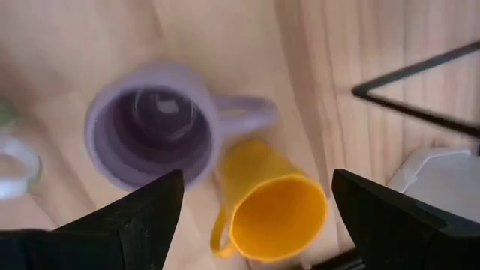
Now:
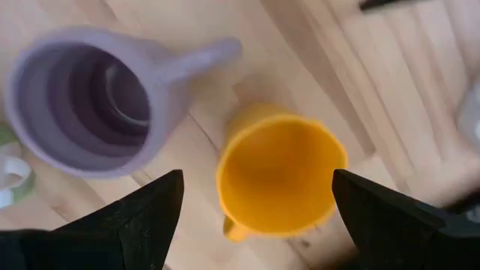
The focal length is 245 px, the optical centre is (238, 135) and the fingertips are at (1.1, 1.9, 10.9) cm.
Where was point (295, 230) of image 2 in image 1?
[277, 257]
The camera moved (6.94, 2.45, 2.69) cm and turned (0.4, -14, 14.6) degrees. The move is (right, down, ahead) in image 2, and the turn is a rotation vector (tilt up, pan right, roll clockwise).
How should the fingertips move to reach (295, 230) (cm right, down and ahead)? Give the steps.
In image 1: (277, 257)
Lens distortion: small
Corrected for the turn = (277, 257) rotated by (-0.4, 14, -14.6) degrees = (376, 247)
Parallax in x = 376 - 295 = 81 px
Pixels from centre = 376 - 238 = 138 px
Depth = (focal length * move right - pixels from centre * move ahead) / parallax = (245 * 6.94 - 138 * 2.69) / 81 = (1700.3 - 371.22) / 81 = 1329.08 / 81 = 16.4 cm
Right of the camera = (x - centre x) * depth / focal length = (295 - 238) * 16.4 / 245 = 3.8 cm
Down from the camera = (y - centre y) * depth / focal length = (230 - 135) * 16.4 / 245 = 6.4 cm
From the fingertips = (right, down, depth) - fingertips = (3.8, 6.4, 16.4) - (1.1, 1.9, 10.9) = (2.7, 4.5, 5.5) cm
If I closed now, would that point be between the fingertips? no
